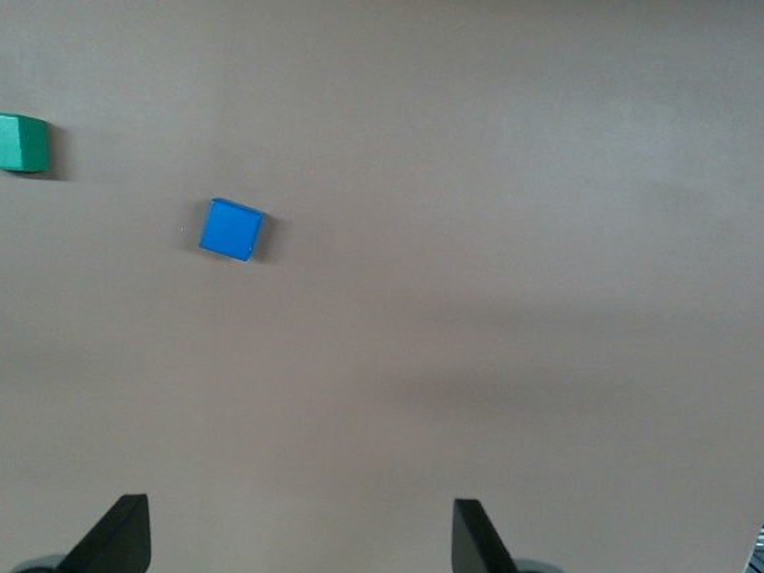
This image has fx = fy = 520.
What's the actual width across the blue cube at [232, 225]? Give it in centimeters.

About 5.0 centimeters.

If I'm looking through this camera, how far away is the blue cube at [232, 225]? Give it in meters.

About 0.505 meters.

